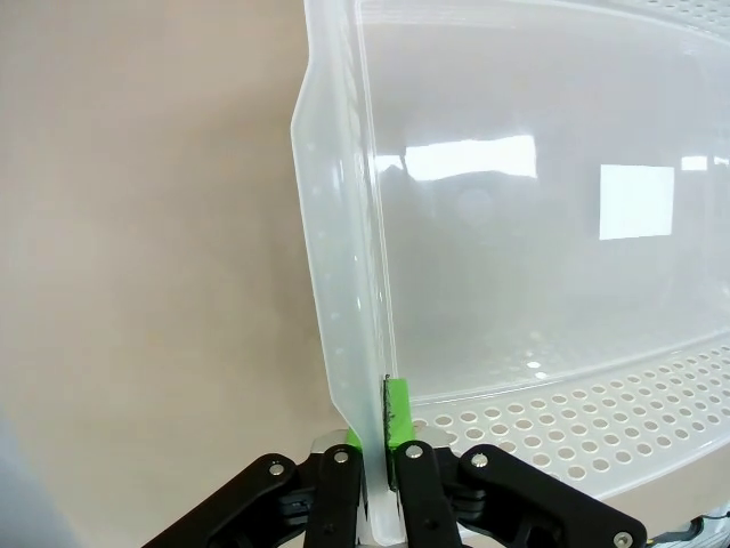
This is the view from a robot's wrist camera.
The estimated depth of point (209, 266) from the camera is 0.181 m.
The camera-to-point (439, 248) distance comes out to 0.191 m.
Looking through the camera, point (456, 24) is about 0.157 m away.
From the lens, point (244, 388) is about 0.200 m away.
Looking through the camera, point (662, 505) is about 0.271 m away.
